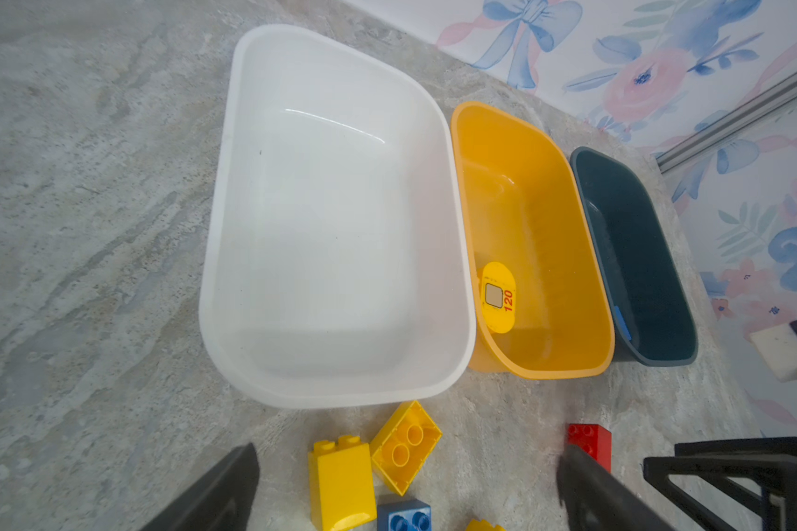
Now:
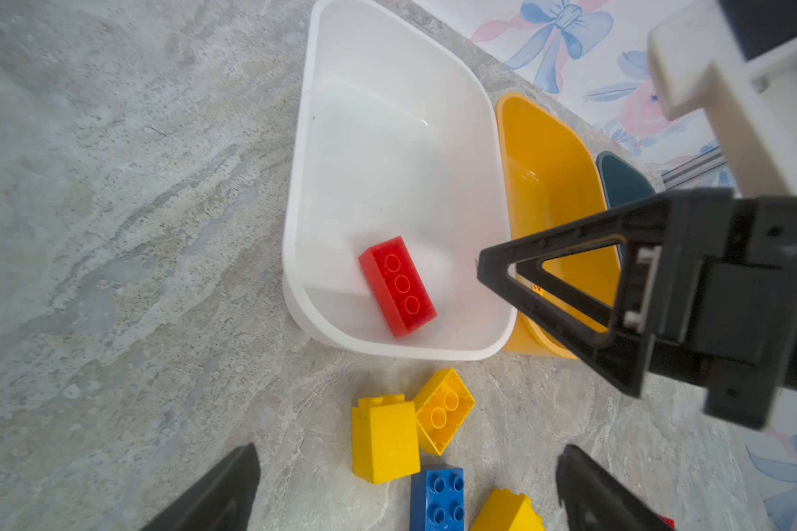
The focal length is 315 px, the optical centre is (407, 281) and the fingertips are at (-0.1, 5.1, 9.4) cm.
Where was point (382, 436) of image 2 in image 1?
[331, 485]
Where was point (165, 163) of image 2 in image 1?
[99, 221]
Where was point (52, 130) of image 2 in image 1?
out of view
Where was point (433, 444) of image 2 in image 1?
[394, 485]
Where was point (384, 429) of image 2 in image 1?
[334, 477]
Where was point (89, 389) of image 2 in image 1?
[19, 468]
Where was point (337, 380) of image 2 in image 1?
[292, 424]
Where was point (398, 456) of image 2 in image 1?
[350, 505]
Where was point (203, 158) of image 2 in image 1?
[140, 211]
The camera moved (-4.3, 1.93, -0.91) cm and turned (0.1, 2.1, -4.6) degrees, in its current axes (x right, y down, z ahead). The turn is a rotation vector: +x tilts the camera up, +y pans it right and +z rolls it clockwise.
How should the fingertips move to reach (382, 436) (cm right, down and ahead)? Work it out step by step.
Same point in image 1: (331, 485)
Lens distortion: small
Corrected for the turn = (331, 485) rotated by (-0.1, -2.1, 4.6) degrees = (302, 481)
Shift in x = 302 − 382 = -80 px
Pixels from centre = 302 − 407 = -105 px
Depth = (focal length × move right − pixels from centre × move ahead) ÷ shift = (315 × (-4.3) − (-105) × (-0.91)) ÷ (-80) = (-1354.5 − 95.55) ÷ (-80) = -1450.05 ÷ (-80) = 18.1 cm
Right of the camera ≈ -1.5 cm
Down from the camera ≈ 8.3 cm
Offset = (right, down, depth) − fingertips = (-1.5, 8.3, 18.1) − (-0.1, 5.1, 9.4) = (-1.4, 3.2, 8.7) cm
Between the fingers? no
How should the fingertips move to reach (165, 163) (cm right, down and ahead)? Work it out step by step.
Same point in image 1: (99, 221)
Lens distortion: small
Corrected for the turn = (99, 221) rotated by (-0.1, -2.1, 4.6) degrees = (82, 193)
Shift in x = 82 − 165 = -83 px
Pixels from centre = 82 − 407 = -325 px
Depth = (focal length × move right − pixels from centre × move ahead) ÷ shift = (315 × (-4.3) − (-325) × (-0.91)) ÷ (-83) = (-1354.5 − 295.75) ÷ (-83) = -1650.25 ÷ (-83) = 19.9 cm
Right of the camera ≈ -15.3 cm
Down from the camera ≈ -7.0 cm
Offset = (right, down, depth) − fingertips = (-15.3, -7.0, 19.9) − (-0.1, 5.1, 9.4) = (-15.2, -12.1, 10.5) cm
Between the fingers? no
